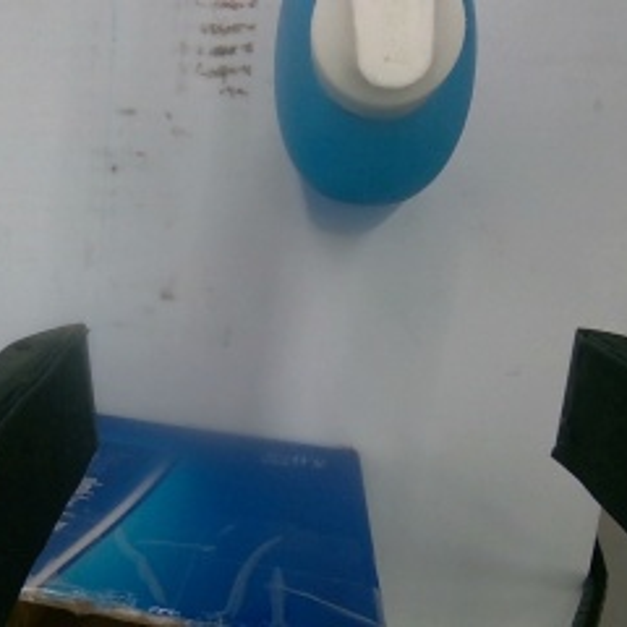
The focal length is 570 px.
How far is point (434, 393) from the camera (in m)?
0.314
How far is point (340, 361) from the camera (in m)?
0.316
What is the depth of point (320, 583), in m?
0.190
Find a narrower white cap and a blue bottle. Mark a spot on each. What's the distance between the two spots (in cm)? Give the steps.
Narrower white cap: pixel (385, 43), depth ≈ 11.2 cm
Blue bottle: pixel (372, 150), depth ≈ 13.6 cm
Offset across the image ≈ 1.4 cm
Depth offset = 13.6 − 11.2 = 2.4 cm
Total distance = √(offset across the image² + depth offset²) = √(1.4² + 2.4²) = 2.8 cm
